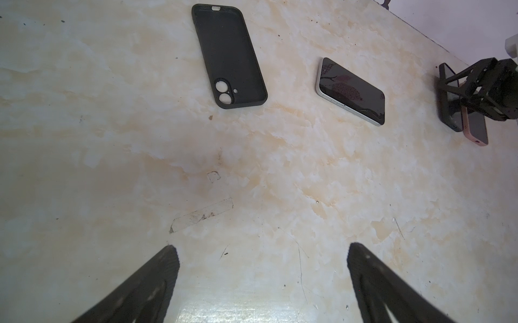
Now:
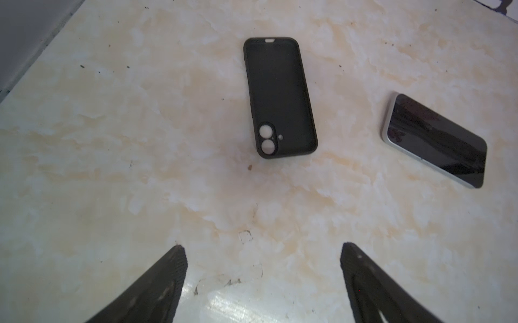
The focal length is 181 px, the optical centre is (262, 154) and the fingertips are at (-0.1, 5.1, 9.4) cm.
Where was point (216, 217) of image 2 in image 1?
[183, 162]
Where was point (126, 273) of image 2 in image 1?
[91, 225]
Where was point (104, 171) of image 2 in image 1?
[47, 127]
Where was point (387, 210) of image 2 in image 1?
[326, 145]
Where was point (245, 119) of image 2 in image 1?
[201, 75]
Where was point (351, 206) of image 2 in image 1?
[299, 144]
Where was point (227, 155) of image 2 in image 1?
[187, 108]
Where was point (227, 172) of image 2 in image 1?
[189, 122]
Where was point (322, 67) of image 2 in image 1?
[264, 35]
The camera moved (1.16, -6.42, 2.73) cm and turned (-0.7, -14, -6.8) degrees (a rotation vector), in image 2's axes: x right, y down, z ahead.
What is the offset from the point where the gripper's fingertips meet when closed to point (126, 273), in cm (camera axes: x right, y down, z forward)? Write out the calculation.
Match in image 1: (91, 225)
Lens distortion: small
Corrected for the turn = (91, 225) rotated by (0.7, 14, 6.8) degrees = (155, 196)
Disparity in y = 196 − 273 = -77 px
Pixels from centre = 196 − 154 = 42 px
Depth = (focal length × move down − pixels from centre × move ahead) ÷ disparity = (181 × (-6.42) − 42 × 2.73) ÷ (-77) = (-1162.02 − 114.66) ÷ (-77) = -1276.68 ÷ (-77) = 16.6 cm
Right of the camera ≈ -12.5 cm
Down from the camera ≈ 10.3 cm
From the fingertips = (right, down, depth) − fingertips = (-12.5, 10.3, 16.6) − (-0.1, 5.1, 9.4) = (-12.4, 5.2, 7.2) cm
Between the fingers? no
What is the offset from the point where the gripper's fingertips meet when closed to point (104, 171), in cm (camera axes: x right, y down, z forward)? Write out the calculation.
Match in image 1: (47, 127)
Lens distortion: small
Corrected for the turn = (47, 127) rotated by (0.7, 14, 6.8) degrees = (134, 113)
Disparity in y = 113 − 171 = -58 px
Pixels from centre = 113 − 154 = -41 px
Depth = (focal length × move down − pixels from centre × move ahead) ÷ disparity = (181 × (-6.42) − (-41) × 2.73) ÷ (-58) = (-1162.02 − (-111.93)) ÷ (-58) = -1050.09 ÷ (-58) = 18.1 cm
Right of the camera = (x − centre x) × depth ÷ focal length = (104 − 262) × 18.1 ÷ 181 = -15.8 cm
Down from the camera = (y − centre y) × depth ÷ focal length = (171 − 154) × 18.1 ÷ 181 = 1.7 cm
From the fingertips = (right, down, depth) − fingertips = (-15.8, 1.7, 18.1) − (-0.1, 5.1, 9.4) = (-15.7, -3.4, 8.7) cm
Between the fingers? no
